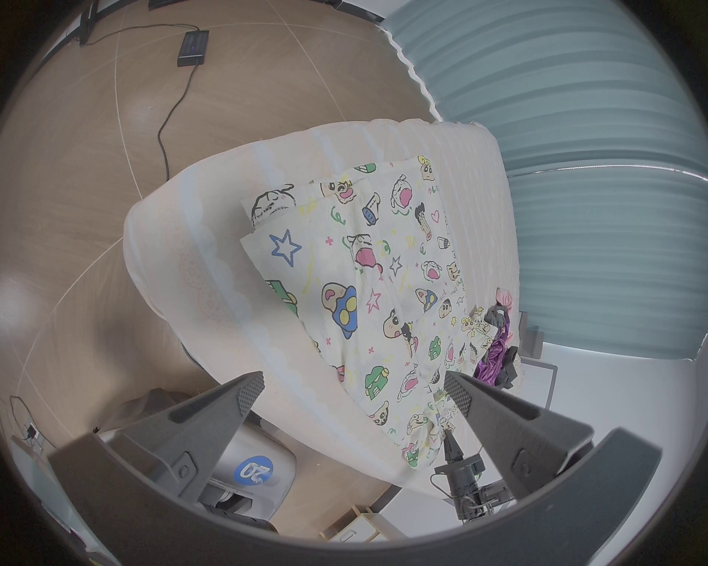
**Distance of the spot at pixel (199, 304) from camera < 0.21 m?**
yep

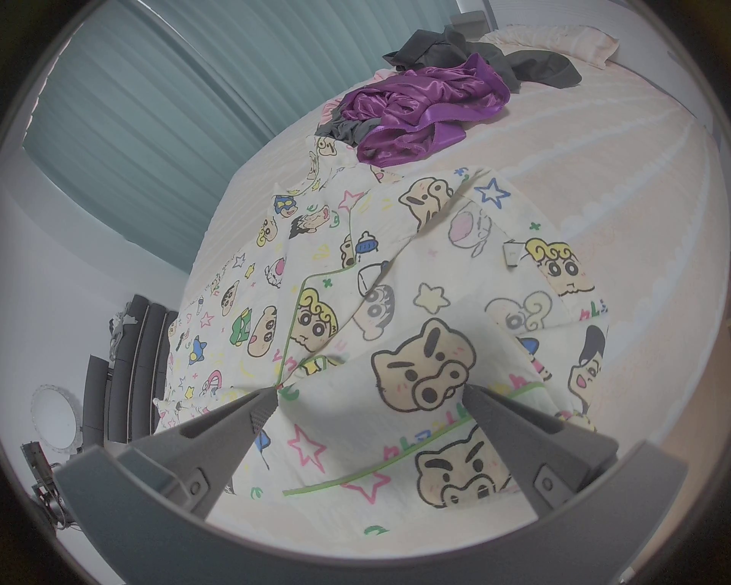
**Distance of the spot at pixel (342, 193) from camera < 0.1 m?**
nope

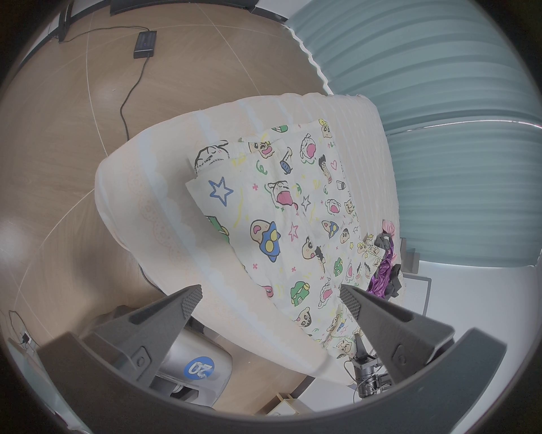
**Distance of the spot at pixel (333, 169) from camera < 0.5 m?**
yep

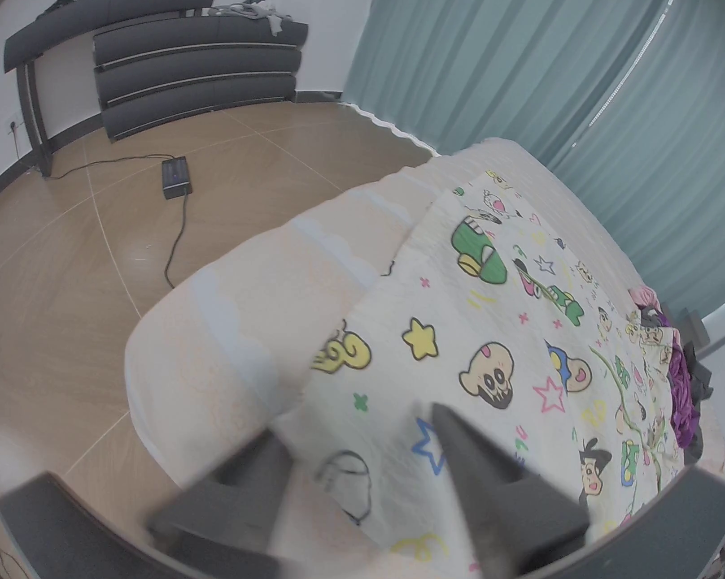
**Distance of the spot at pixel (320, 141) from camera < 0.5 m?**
nope

